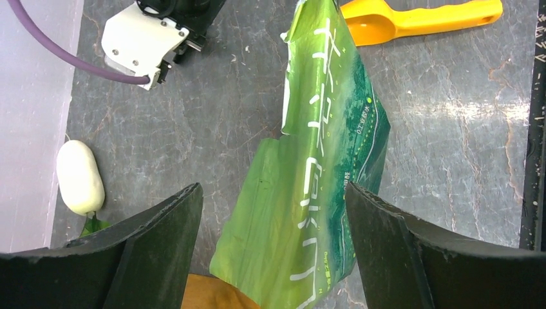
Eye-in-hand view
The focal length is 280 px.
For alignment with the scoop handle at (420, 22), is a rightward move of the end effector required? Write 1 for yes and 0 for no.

1

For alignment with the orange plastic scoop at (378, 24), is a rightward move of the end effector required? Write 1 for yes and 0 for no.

1

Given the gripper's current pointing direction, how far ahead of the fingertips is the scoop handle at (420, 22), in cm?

Roughly 23.6 cm.

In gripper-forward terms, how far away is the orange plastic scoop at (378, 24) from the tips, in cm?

Roughly 24.0 cm.

